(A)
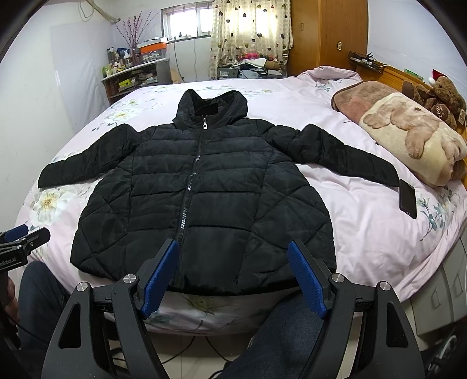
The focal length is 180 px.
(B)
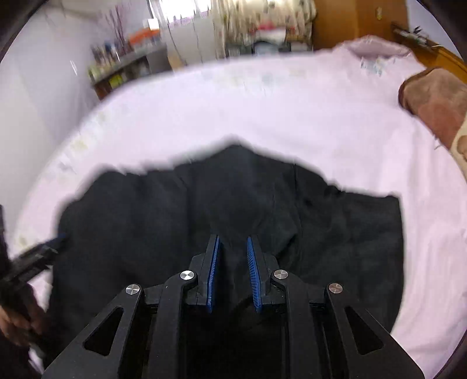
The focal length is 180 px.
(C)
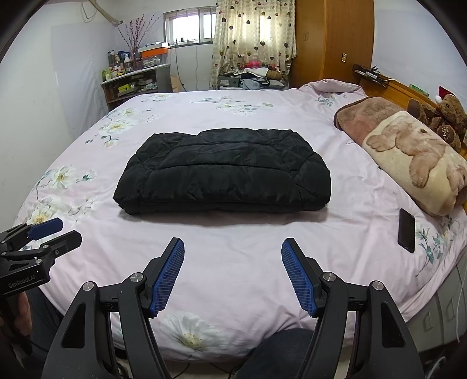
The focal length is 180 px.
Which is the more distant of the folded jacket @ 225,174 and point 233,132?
point 233,132
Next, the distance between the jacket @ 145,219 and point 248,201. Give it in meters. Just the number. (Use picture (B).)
0.095
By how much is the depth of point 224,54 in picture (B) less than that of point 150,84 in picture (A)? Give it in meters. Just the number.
0.282
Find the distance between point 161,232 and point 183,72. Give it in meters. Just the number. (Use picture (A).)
2.177
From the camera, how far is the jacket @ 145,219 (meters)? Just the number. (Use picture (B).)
0.153
